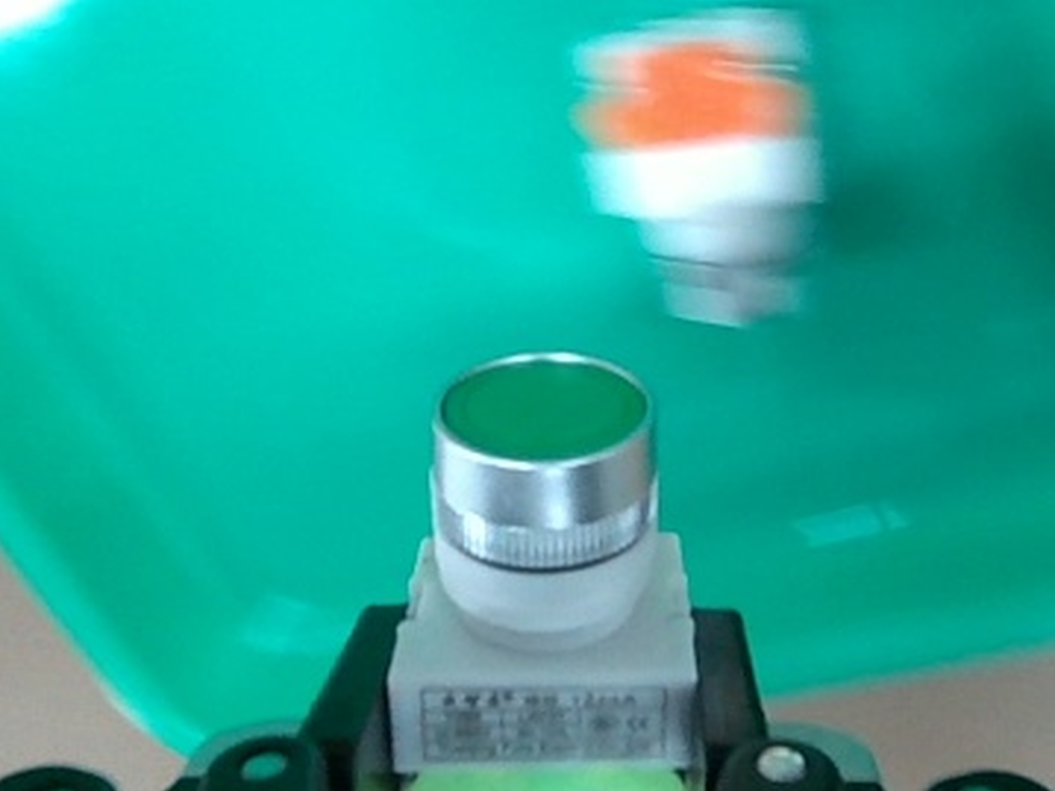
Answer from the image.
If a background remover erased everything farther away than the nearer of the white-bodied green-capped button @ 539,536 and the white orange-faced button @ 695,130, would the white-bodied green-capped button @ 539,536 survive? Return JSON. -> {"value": "yes"}
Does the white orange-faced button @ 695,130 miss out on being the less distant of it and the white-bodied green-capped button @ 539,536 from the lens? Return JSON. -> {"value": "yes"}
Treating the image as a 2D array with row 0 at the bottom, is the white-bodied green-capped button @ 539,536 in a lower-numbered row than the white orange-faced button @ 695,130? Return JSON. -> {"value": "yes"}
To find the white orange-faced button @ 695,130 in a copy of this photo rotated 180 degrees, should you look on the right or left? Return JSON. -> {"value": "left"}
